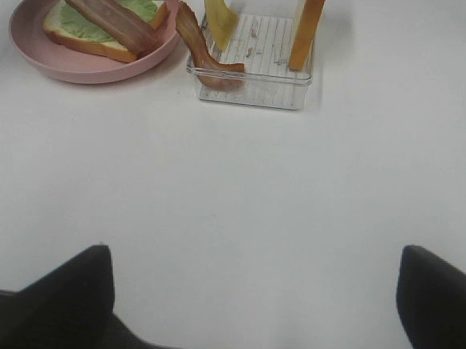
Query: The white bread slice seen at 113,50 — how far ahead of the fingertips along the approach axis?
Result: 15.0 inches
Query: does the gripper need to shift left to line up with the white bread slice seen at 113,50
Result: yes
